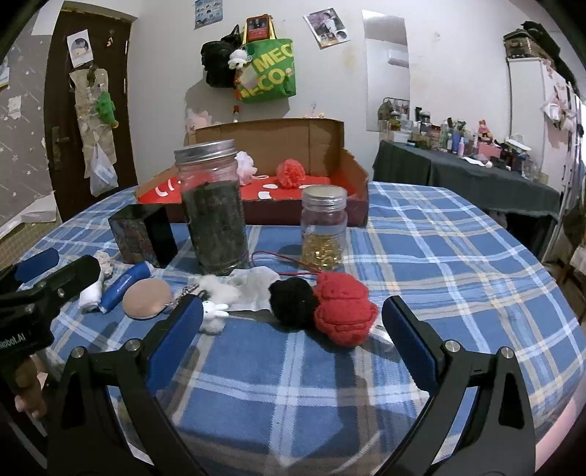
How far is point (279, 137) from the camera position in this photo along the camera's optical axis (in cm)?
48.8

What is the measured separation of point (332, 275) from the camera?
17.6cm

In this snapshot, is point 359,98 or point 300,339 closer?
point 300,339

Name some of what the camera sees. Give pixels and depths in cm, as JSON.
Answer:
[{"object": "dark side table", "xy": [469, 176], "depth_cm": 67.4}, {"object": "small white plush", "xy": [214, 311], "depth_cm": 15.1}, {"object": "red-and-black knitted ball", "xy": [341, 313], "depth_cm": 13.8}, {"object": "white cloth", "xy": [253, 286], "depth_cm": 18.0}, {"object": "blue plaid cloth", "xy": [440, 256], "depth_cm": 22.6}]

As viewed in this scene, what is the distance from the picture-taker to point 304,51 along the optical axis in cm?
104.7

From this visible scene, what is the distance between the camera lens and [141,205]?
224mm

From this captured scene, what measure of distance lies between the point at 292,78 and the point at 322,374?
1291 millimetres

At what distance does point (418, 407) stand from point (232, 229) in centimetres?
20.3

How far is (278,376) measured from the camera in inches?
4.86

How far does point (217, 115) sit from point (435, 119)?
146.0cm

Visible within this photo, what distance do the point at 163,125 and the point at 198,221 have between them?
1611 mm

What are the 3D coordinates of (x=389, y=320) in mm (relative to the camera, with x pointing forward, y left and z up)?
(97, -48, -42)

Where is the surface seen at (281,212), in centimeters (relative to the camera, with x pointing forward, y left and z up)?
(29.0, 1.2, 2.8)

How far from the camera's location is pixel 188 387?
4.35 inches

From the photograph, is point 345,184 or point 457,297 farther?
point 345,184

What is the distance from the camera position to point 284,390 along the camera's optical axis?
4.49 inches

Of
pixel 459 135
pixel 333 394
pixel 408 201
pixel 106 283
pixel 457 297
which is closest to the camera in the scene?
pixel 333 394

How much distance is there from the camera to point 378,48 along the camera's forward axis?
3.219ft
